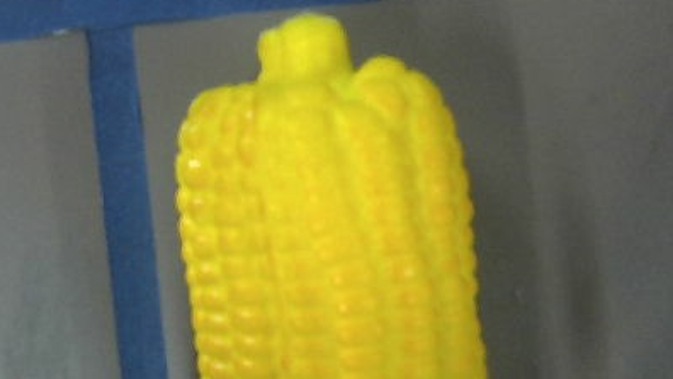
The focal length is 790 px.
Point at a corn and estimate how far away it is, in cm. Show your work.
Location: (327, 211)
Opposite edges: (198, 351), (477, 327)
Size in the image = √((477 − 198)² + (351 − 327)²) = 280 px
Actual size ≈ 4.6 cm
Distance from the camera = focal length × actual size / size in the image = 790 × 4.6 / 280 = 13.0 cm
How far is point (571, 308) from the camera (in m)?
0.16
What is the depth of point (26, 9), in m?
0.16
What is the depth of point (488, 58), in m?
0.16
